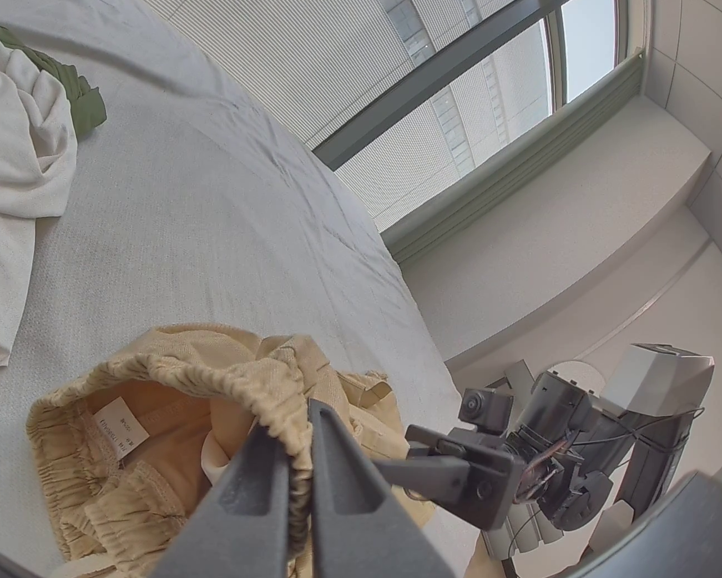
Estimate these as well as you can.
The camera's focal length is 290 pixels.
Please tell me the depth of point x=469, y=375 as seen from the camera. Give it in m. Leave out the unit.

2.423

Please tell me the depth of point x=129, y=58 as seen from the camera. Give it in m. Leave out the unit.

0.251

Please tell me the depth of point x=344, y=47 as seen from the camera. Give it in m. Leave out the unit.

1.005

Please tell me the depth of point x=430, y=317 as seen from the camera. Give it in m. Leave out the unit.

2.099

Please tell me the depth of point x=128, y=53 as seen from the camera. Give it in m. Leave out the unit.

0.261

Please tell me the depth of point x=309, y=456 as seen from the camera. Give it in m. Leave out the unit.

0.065

